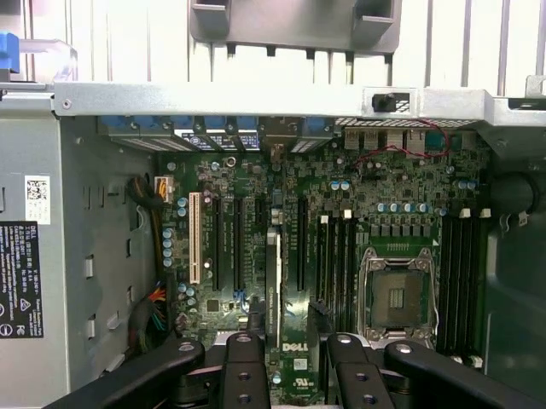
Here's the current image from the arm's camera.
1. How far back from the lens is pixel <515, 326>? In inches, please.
Approx. 11.8 in.
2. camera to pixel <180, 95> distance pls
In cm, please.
Approx. 17.0 cm.
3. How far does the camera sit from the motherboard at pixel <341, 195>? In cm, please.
Approx. 32.7 cm.
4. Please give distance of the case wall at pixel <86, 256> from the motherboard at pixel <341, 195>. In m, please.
Approx. 0.223 m.
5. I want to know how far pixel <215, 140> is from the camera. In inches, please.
Approx. 9.6 in.
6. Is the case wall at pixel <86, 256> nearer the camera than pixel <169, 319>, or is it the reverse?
The case wall at pixel <86, 256>.
